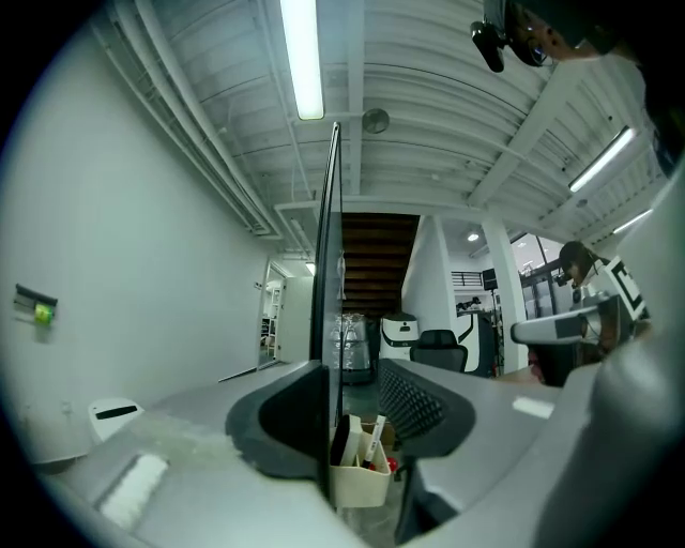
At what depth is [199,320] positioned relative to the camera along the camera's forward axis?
4.536ft

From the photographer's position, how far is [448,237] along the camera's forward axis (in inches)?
173.61

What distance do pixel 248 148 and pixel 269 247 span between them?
1800 millimetres

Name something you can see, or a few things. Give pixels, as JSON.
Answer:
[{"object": "beige pen box", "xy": [360, 482]}, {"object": "whiteboard", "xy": [329, 268]}]

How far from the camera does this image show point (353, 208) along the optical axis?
1.904m

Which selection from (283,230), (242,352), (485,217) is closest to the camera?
(485,217)

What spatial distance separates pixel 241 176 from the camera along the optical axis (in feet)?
4.348

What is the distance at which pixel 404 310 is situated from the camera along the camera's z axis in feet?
9.825

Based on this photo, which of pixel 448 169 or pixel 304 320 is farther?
pixel 304 320

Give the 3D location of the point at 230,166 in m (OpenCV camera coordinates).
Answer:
(-1.083, -1.038, 1.176)

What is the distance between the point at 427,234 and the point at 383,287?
1215mm

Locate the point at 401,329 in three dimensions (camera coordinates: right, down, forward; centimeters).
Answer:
(81.1, 76.4, 215.4)

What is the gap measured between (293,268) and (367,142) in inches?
122.96

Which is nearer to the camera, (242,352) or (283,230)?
(242,352)

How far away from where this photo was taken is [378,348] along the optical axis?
242.1 centimetres

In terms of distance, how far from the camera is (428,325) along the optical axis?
2.016m

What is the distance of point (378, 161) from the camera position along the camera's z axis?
151.5 cm

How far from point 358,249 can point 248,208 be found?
5.360 feet
